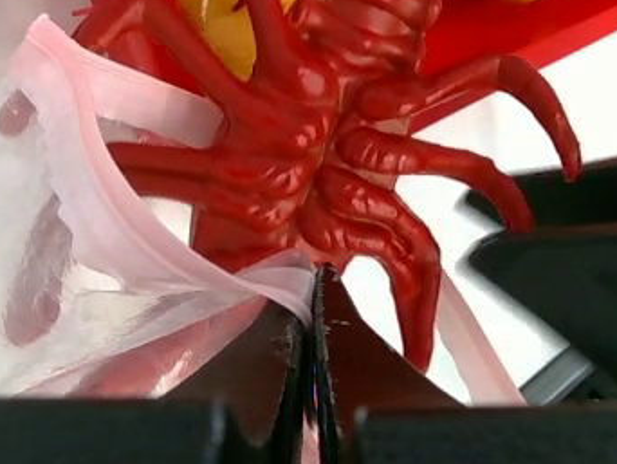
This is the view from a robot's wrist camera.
Query: I'd like the distance from the camera to the surface at (235,176). In cm, please. Just the number.
Result: 16.7
Query: The surface at (565,309) — depth? In cm, please. Just the number.
Result: 20.2
Query: Can the camera see the long red toy lobster right now? Reply YES or NO.
Result: YES.
